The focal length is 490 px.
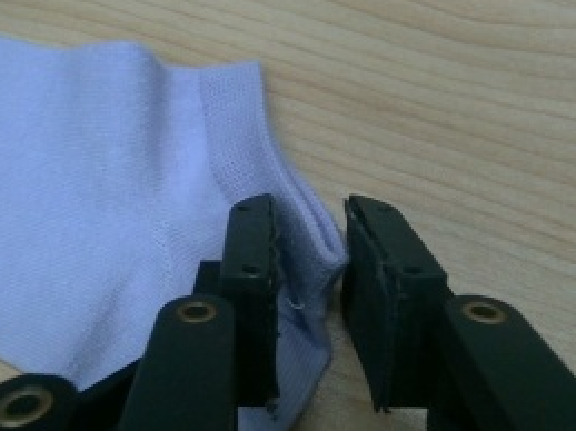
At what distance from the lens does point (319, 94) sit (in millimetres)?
131

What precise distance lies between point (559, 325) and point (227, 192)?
77 mm

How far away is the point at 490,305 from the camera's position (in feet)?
0.23

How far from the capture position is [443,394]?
2.77 inches

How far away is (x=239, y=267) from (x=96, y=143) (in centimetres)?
7.1

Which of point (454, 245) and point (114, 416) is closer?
point (114, 416)

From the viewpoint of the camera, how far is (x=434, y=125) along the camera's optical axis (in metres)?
0.13

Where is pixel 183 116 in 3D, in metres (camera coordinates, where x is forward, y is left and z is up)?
(0.128, 0.028, 0.027)

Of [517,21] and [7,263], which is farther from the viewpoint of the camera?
[517,21]

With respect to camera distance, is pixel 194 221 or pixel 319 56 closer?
pixel 194 221

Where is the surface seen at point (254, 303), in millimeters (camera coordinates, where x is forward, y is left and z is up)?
(72, 5, -13)

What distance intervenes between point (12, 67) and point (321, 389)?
4.86 inches

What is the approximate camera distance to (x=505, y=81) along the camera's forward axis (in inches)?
5.13

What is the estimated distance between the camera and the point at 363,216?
88 millimetres

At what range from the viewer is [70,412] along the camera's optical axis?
5.4cm

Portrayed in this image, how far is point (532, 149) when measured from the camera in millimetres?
123

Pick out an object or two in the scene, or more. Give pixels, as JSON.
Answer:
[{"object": "cuff", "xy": [243, 127]}]

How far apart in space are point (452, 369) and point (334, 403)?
0.04 metres
